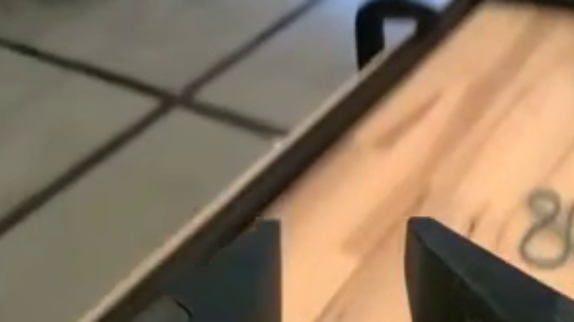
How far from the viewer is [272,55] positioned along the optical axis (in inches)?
98.59

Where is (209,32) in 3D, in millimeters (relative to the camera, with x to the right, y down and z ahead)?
(-337, -564, 2751)

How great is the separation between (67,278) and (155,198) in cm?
34.8

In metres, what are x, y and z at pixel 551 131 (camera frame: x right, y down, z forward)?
(0.219, -0.024, 0.519)

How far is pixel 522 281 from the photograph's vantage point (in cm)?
8.1

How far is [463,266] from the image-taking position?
0.09 meters

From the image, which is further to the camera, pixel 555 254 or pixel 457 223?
pixel 457 223

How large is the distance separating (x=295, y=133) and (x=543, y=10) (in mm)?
340

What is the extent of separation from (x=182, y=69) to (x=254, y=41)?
324 millimetres

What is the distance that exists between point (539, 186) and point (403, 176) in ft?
0.34

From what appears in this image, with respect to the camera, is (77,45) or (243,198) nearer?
(243,198)

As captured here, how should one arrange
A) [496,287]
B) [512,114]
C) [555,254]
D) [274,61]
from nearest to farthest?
[496,287] → [555,254] → [512,114] → [274,61]

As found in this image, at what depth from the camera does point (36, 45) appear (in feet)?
9.58

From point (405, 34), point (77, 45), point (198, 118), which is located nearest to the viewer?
point (405, 34)

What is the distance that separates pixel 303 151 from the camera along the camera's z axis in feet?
1.76

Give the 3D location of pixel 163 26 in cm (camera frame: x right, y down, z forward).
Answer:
(-56.8, -61.9, 288.2)

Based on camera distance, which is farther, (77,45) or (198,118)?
(77,45)

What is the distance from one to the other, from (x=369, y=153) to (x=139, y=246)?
1.31 metres

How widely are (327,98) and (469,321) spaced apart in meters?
2.13

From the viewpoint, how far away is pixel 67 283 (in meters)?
1.68

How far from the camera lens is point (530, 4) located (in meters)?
0.70

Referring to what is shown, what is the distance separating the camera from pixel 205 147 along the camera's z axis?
206.9cm

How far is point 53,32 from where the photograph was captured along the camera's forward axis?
301.0 centimetres
